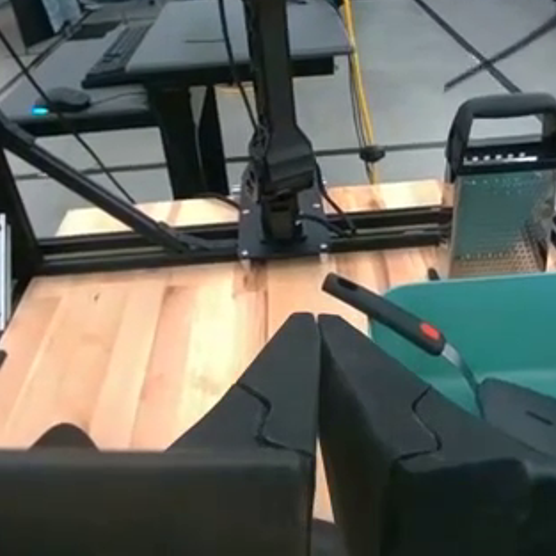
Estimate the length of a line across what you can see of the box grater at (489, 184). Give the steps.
Physical size ≈ 11.6 cm
Endpoints: (449, 183), (555, 188)
Size in pixels = √((555 − 449)² + (188 − 183)²) = 106 px
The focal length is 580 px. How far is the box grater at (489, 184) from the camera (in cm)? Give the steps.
Depth = focal length × physical size / size in pixels = 580 × 11.6 / 106 = 63.5 cm
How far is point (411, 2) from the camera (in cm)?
565.6
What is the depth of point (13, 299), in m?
0.783
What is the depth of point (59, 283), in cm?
80.6
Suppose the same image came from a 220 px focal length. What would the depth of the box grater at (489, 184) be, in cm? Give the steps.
Depth = focal length × physical size / size in pixels = 220 × 11.6 / 106 = 24.1 cm
